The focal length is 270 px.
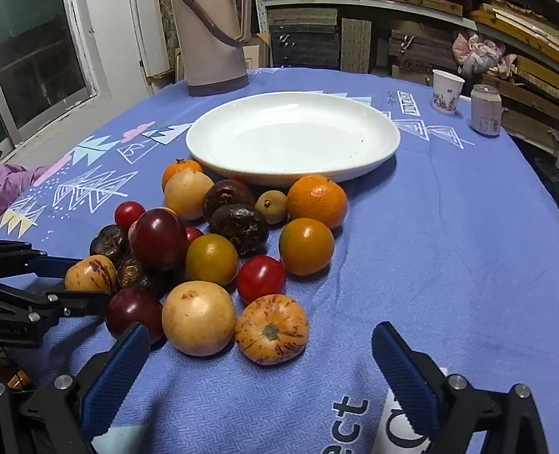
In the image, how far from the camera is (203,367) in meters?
0.139

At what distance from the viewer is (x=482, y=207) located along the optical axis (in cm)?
23.3

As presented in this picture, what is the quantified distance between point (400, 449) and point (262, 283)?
0.127 metres

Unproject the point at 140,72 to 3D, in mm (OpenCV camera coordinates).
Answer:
(-827, -977, 1310)

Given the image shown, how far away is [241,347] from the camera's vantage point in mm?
133

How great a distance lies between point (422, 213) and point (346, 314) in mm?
133

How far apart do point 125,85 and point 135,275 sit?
1.610m

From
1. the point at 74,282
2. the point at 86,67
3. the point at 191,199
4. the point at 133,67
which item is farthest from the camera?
the point at 133,67

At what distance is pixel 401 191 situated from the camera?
25.5 centimetres

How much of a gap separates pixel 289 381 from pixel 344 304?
6.2 centimetres

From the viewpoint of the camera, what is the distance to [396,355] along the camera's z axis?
85 millimetres

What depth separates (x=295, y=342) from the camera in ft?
0.428

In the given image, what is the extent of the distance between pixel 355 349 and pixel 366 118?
0.311 metres

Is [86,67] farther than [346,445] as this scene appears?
Yes

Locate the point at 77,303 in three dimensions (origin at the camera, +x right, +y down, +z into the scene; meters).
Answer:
(-0.131, 0.047, 0.135)

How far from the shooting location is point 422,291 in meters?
0.169

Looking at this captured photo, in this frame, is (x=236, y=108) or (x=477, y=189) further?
(x=236, y=108)

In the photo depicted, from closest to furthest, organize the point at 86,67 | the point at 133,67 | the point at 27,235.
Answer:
the point at 27,235 → the point at 86,67 → the point at 133,67

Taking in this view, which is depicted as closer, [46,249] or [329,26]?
[46,249]

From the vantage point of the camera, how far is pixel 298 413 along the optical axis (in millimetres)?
117

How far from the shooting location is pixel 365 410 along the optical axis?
0.378ft

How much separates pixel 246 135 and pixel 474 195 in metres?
0.299

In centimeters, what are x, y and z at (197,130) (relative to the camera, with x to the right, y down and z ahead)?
(-10.2, -12.5, 32.1)
